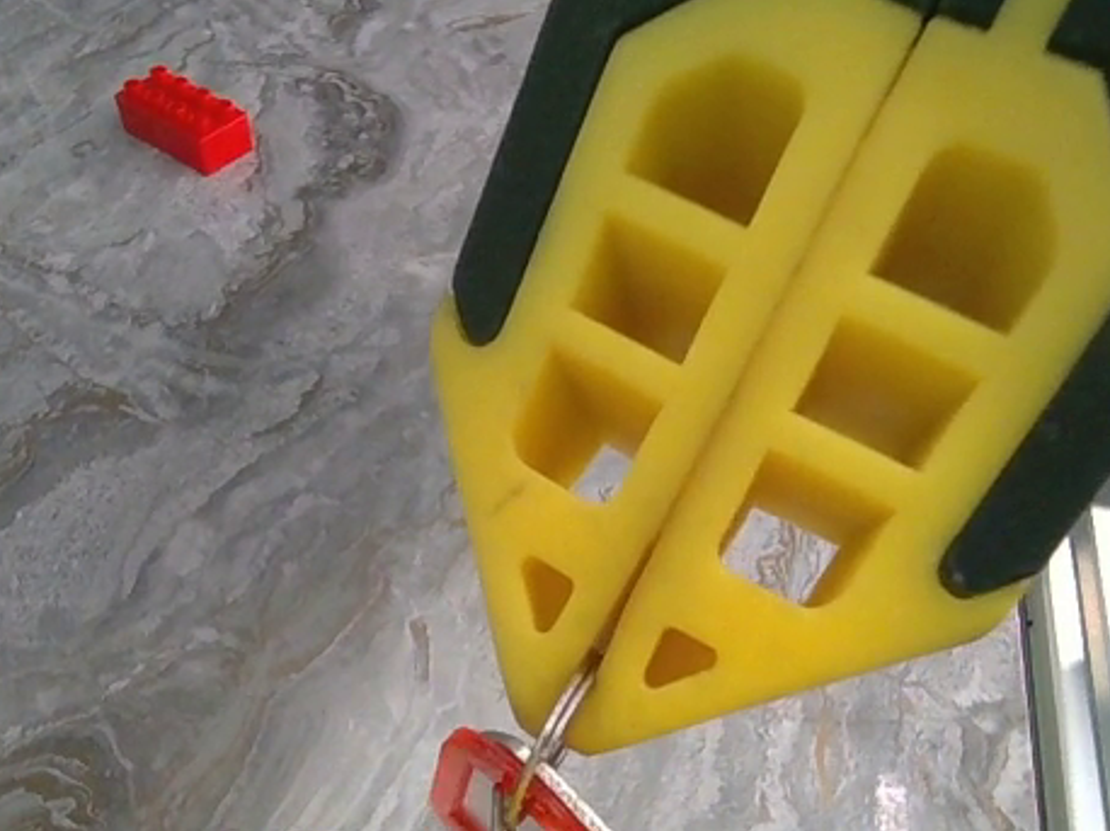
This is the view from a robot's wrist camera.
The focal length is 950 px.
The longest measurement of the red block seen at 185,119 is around 6.7 cm.
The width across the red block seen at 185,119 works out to 3.5 cm.
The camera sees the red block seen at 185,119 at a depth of 45.1 cm.
